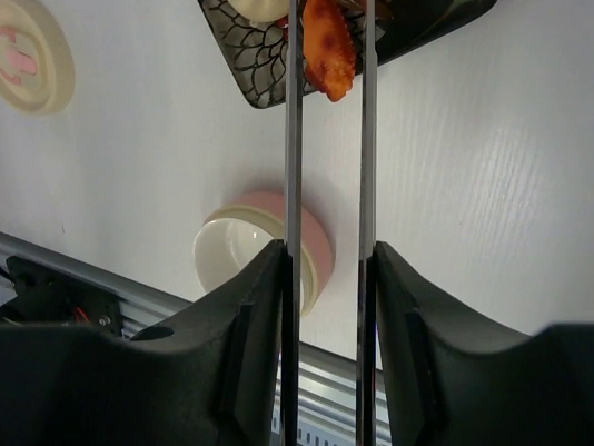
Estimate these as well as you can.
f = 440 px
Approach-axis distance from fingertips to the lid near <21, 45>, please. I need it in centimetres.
29.2 centimetres
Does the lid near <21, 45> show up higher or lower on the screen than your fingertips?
higher
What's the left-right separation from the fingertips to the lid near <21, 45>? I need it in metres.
left by 0.297 metres
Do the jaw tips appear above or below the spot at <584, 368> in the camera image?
above
